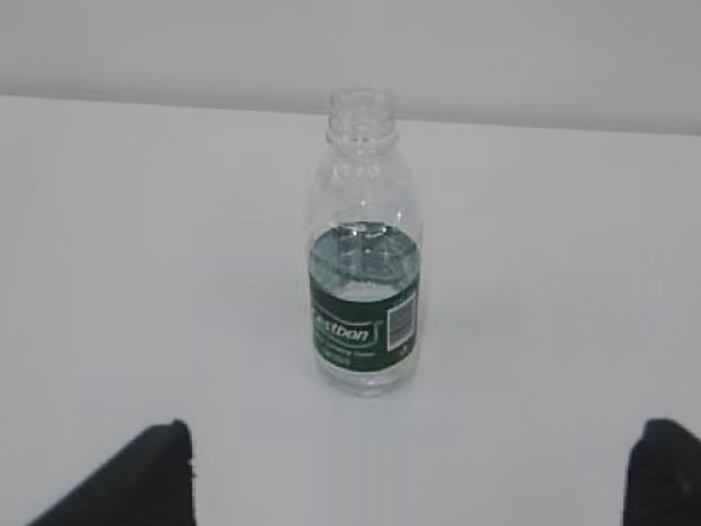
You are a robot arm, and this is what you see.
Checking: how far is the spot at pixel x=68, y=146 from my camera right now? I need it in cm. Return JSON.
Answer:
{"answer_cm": 65.6}
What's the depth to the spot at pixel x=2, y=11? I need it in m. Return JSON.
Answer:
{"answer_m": 0.693}
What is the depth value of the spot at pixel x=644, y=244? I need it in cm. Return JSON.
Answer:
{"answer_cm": 55.3}
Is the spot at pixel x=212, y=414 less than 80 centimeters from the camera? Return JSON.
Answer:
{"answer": true}
